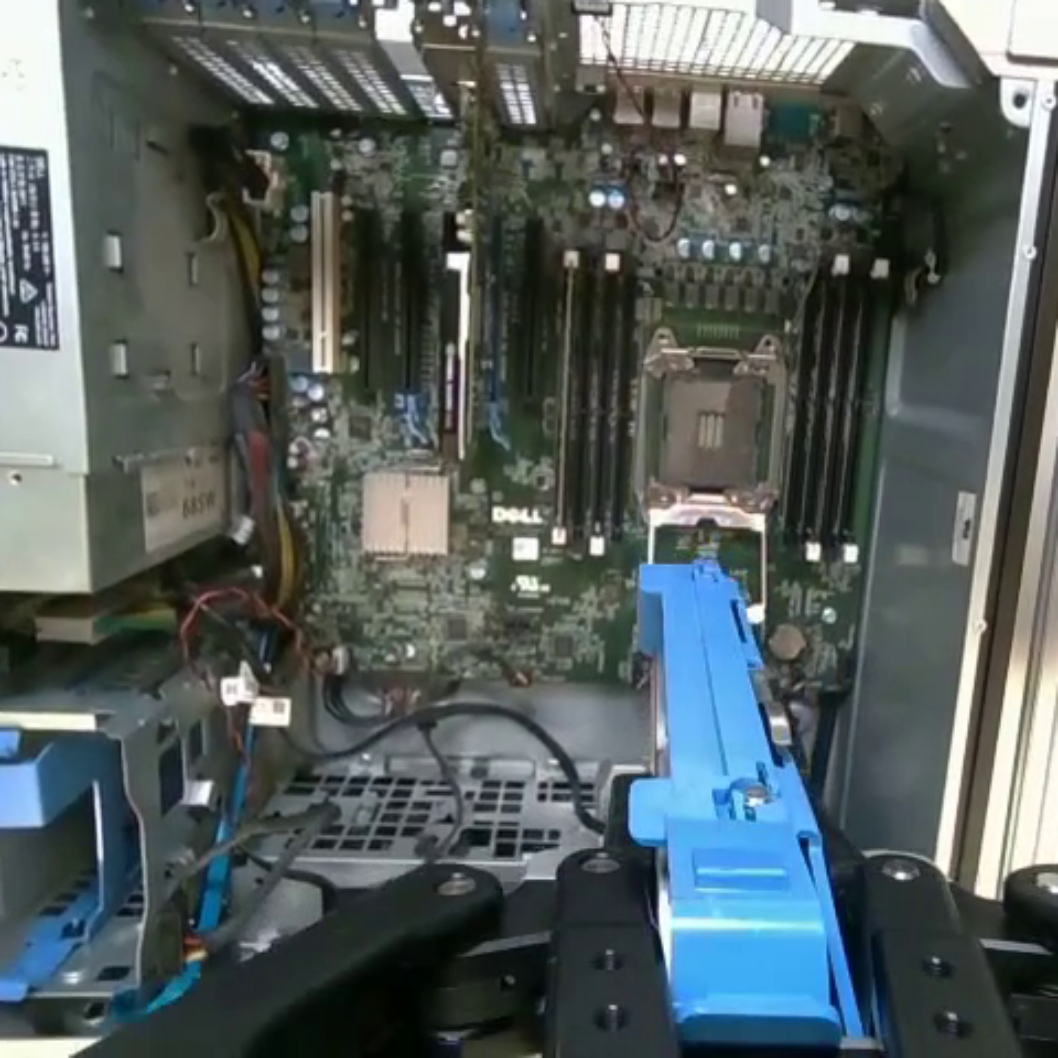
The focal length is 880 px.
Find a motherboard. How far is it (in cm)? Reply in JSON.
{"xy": [580, 353], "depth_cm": 45.5}
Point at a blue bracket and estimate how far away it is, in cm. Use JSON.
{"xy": [761, 975], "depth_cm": 9.8}
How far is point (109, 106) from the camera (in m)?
0.308
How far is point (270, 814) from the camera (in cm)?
45.4
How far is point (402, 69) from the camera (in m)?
0.352
